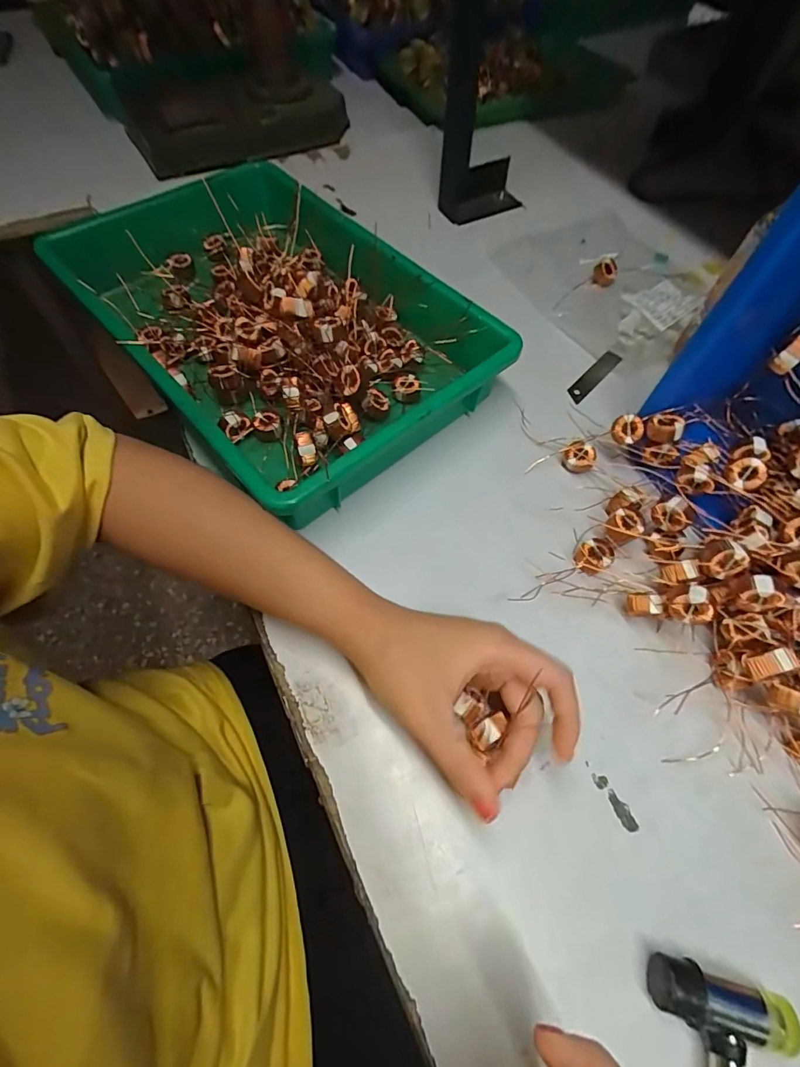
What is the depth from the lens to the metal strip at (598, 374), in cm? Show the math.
Edge pixels: (571, 399), (617, 354)
Physical size parallel to the image plane ≈ 6.2 cm
Size in pixels = √((617 − 571)² + (399 − 354)²) = 64 px
Focal length ≈ 460 px
Depth = focal length × physical size / size in pixels = 460 × 6.2 / 64 = 44.6 cm
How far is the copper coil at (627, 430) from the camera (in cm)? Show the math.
Edge pixels: (609, 430), (644, 430)
Physical size parallel to the image plane ≈ 2.8 cm
Size in pixels = 644 − 609 = 35 px
Depth = focal length × physical size / size in pixels = 460 × 2.8 / 35 = 36.8 cm
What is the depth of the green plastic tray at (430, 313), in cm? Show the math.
Edge pixels: (174, 187), (404, 457)
Physical size parallel to the image plane ≈ 32.0 cm
Size in pixels = √((404 − 174)² + (457 − 187)²) = 355 px
Depth = focal length × physical size / size in pixels = 460 × 32.0 / 355 = 41.5 cm
